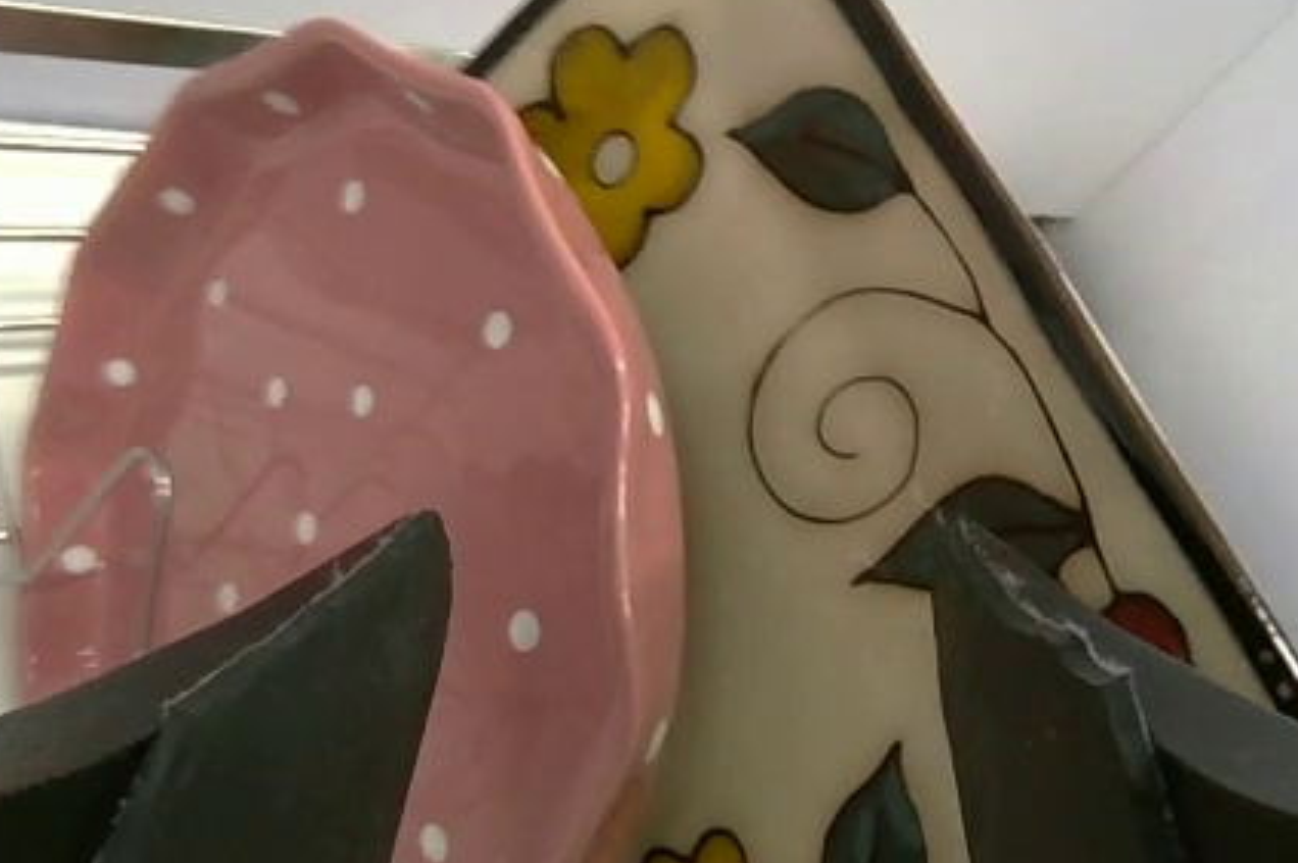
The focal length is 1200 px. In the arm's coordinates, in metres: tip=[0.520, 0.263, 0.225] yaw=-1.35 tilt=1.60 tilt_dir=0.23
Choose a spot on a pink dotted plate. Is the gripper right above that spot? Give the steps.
Pink dotted plate: at (347, 307)
Where the gripper would land: (613, 637)
Gap right in the picture ≈ -0.046 m
Gap up in the picture ≈ 0.076 m
Picture right, in the arm's axes = (cos(yaw), sin(yaw)) = (cos(-1.35), sin(-1.35)) = (0.219, -0.976)
Picture up, in the arm's axes = (-sin(yaw), cos(yaw)) = (0.976, 0.219)
Move = gap right · picture right + gap up · picture up = -0.046 · (0.219, -0.976) + 0.076 · (0.976, 0.219) = (0.064, 0.062) m
Target = tip + move = (0.520, 0.263) + (0.064, 0.062) = (0.584, 0.325) m
Length of the move = √(0.064² + 0.062²) = 0.089 m
Lined up (within 0.02 m)? 0.089 ≥ 0.02, so no
